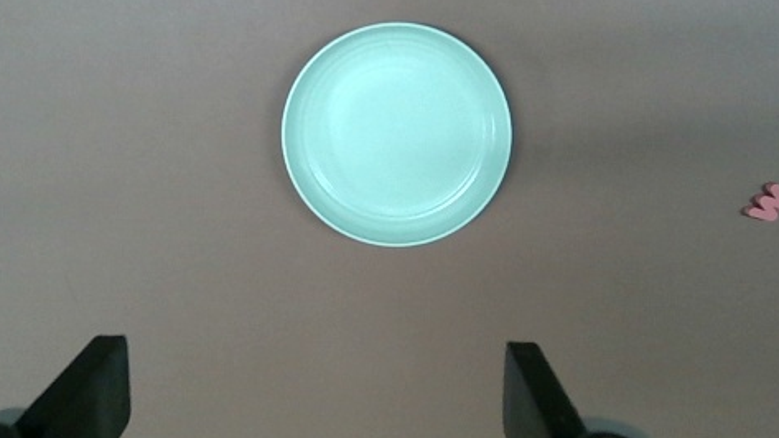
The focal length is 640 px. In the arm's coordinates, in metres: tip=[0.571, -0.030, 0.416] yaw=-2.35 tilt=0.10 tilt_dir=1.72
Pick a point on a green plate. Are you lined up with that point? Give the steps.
Green plate: pixel (397, 134)
Spot straight below the gripper: (373, 124)
Error right in the picture ≈ 0.022 m
Error up in the picture ≈ -0.009 m
Picture right, in the arm's axes = (cos(yaw), sin(yaw)) = (cos(-2.35), sin(-2.35)) = (-0.703, -0.711)
Picture up, in the arm's axes = (-sin(yaw), cos(yaw)) = (0.711, -0.703)
Move = error right × picture right + error up × picture up = 0.022 × (-0.703, -0.711) + (-0.009) × (0.711, -0.703) = (-0.022, -0.009) m
Goal = tip + move = (0.571, -0.030) + (-0.022, -0.009) = (0.549, -0.039) m
Length of the move = √((-0.022)² + (-0.009)²) = 0.024 m
Lined up (within 0.02 m)? 0.024 ≥ 0.02, so no
